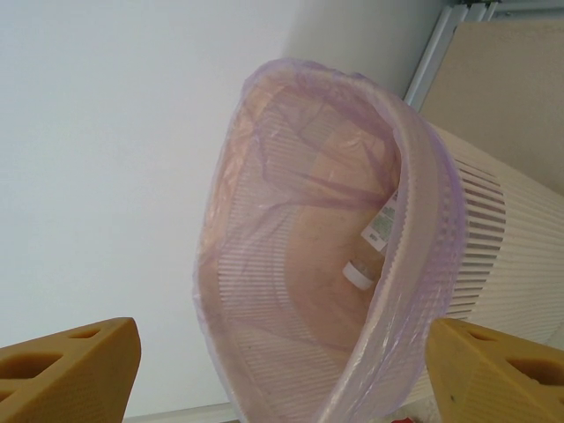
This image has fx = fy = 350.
Using the gripper's own axes, the move from the fingertips to the bin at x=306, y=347 is 23 millimetres to the right, 197 millimetres down and 170 millimetres forward.
Taken left-right from the claw, the bottle is located 100 millimetres to the right.
The approach depth from the fingertips to the bottle is about 283 millimetres.
